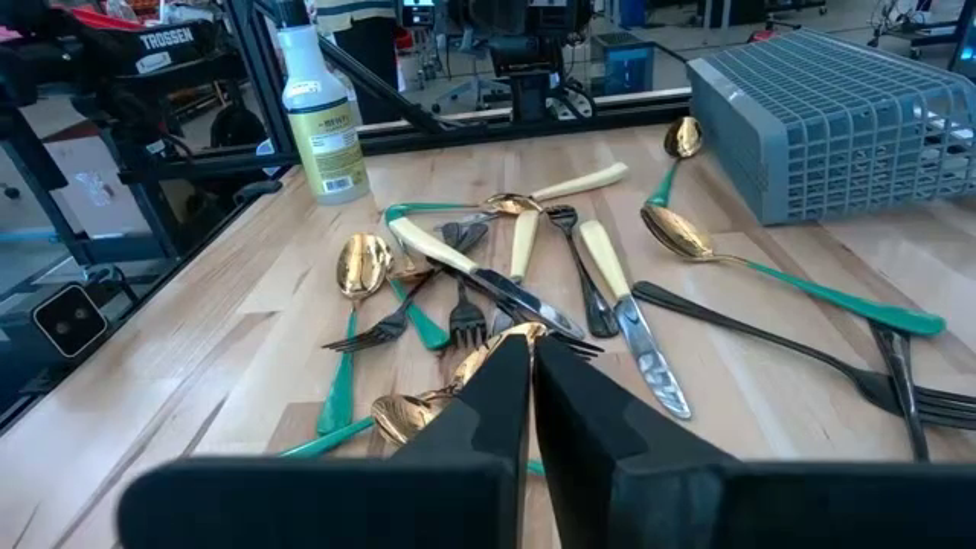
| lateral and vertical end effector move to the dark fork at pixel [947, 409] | Right by 21.6 centimetres / down by 9.3 centimetres. |
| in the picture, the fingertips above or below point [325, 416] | Above. |
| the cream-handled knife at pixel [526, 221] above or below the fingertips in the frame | Above. |
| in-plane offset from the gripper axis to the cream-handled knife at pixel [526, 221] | Right by 2.6 centimetres / down by 6.2 centimetres. |
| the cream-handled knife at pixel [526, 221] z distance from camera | 45.3 centimetres. |
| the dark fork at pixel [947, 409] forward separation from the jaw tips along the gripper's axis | 10.7 centimetres. |
